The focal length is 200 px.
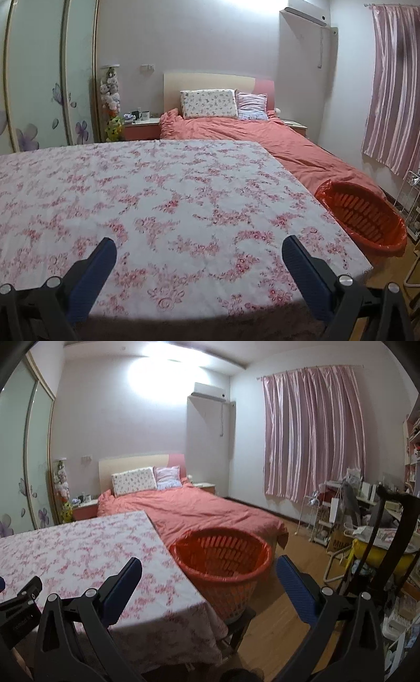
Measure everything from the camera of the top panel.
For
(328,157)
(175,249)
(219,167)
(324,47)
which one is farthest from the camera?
(324,47)

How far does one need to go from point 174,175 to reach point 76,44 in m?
2.015

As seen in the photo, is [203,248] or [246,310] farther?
[203,248]

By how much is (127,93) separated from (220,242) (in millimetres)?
2496

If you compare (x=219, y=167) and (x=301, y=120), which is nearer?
(x=219, y=167)

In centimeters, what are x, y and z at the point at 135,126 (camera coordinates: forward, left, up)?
(214.0, 83.6, 50.7)

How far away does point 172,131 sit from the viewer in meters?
1.707

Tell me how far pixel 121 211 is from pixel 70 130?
170.2cm

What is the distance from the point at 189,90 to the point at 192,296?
95.87 inches

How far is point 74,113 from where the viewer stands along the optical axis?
5.215ft

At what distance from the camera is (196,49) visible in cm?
222.5

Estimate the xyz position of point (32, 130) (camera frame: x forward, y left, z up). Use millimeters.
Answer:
(934, 1178, 300)

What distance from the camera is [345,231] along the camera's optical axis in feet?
0.977

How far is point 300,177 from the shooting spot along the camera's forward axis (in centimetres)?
106.0

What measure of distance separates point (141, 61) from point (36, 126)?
158.0 centimetres

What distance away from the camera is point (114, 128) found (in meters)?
2.201

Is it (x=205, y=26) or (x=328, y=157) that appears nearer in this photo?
(x=328, y=157)

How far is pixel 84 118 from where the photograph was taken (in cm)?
183.9

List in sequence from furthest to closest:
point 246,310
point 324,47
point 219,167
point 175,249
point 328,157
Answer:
point 324,47, point 328,157, point 219,167, point 175,249, point 246,310

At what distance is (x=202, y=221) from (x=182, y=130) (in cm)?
148.6

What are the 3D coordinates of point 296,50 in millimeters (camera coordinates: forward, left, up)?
(2442, -1312, 1831)

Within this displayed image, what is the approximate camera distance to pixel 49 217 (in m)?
0.269

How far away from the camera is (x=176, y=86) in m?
2.297
